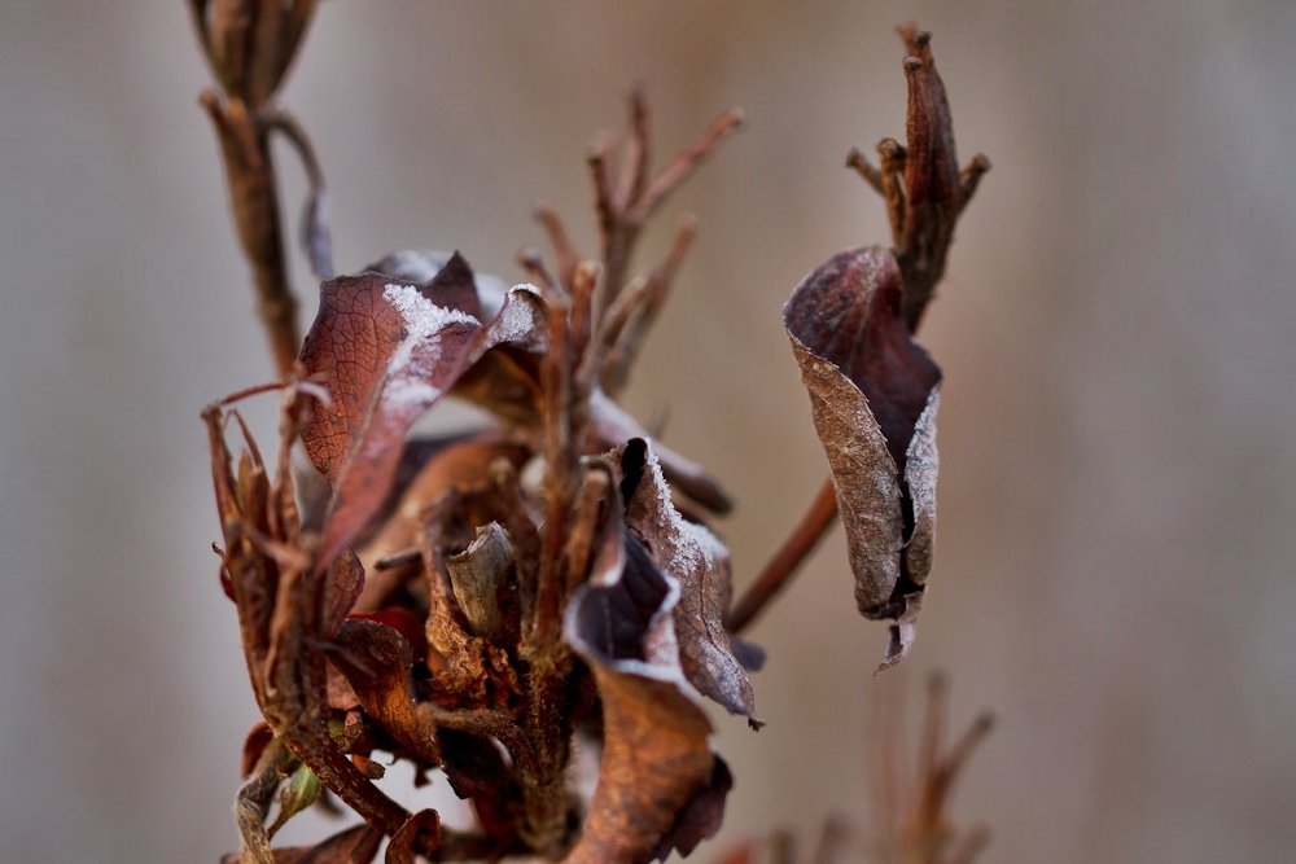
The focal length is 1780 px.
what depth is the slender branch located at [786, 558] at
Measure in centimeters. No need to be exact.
17

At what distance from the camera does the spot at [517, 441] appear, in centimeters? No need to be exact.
18

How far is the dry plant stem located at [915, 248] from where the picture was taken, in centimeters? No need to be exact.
16

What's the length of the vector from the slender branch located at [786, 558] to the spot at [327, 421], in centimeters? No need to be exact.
5

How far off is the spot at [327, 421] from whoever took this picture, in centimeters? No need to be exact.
14

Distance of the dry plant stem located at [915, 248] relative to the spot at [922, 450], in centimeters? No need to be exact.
2

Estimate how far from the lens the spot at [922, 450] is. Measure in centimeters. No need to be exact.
14

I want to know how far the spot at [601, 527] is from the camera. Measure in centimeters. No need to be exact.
13

